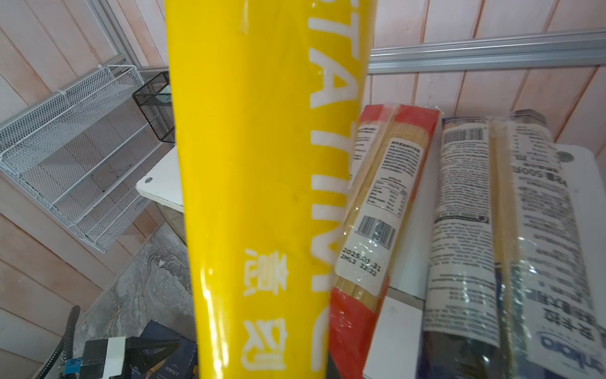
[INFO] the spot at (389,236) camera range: 21.8 cm
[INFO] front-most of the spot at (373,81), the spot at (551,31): the spot at (551,31)
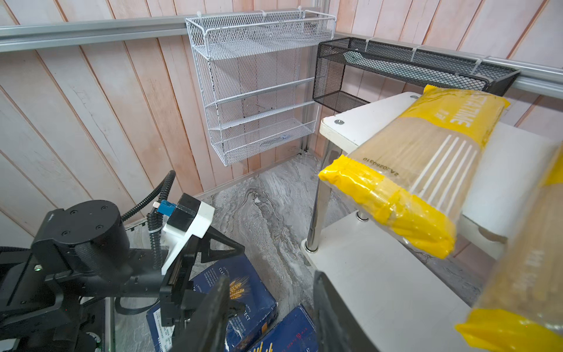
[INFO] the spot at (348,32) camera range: 54.9 cm
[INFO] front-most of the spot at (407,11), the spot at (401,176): the spot at (401,176)
